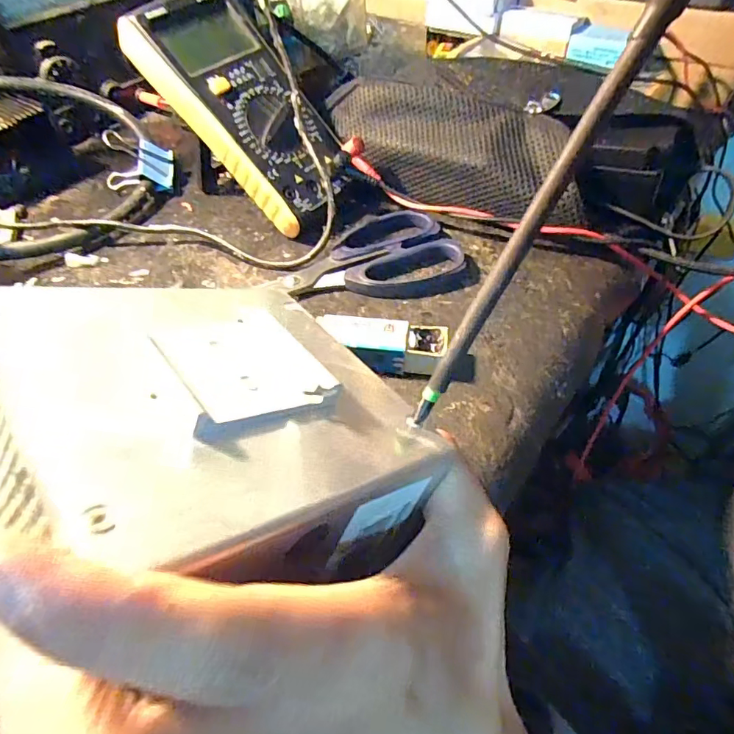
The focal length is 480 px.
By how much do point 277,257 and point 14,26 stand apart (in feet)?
1.09

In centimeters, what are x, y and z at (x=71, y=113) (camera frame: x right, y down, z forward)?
(-28.1, -24.1, 46.0)

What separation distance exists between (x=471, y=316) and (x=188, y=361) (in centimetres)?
8.4

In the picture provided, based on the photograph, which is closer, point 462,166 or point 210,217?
point 462,166

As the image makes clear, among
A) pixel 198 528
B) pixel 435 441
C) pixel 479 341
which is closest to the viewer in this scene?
pixel 198 528

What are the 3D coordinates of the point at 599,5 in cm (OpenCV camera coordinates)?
(22.0, -34.3, 45.8)

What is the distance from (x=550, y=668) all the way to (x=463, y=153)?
33.4 cm

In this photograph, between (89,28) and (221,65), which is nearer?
(221,65)

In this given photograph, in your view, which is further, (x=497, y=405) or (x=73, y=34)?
(x=73, y=34)

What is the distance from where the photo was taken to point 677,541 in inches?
14.89

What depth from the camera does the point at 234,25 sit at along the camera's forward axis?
34.0cm

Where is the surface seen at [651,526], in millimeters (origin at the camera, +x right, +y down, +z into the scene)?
(230, 129, 390)

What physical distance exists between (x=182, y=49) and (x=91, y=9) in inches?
8.62

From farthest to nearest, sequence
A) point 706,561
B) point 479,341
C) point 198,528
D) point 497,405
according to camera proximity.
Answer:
point 706,561 > point 479,341 > point 497,405 > point 198,528

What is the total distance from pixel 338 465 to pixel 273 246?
24.9cm

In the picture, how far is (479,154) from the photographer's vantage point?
0.32 metres

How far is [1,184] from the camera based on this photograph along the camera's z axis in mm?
408

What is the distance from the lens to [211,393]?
132 millimetres

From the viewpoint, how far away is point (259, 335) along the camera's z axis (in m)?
0.16

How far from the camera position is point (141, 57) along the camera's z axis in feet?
1.02

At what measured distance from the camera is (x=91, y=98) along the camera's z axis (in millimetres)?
410

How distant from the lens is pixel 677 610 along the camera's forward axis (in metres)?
0.34

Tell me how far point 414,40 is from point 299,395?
1.765 ft
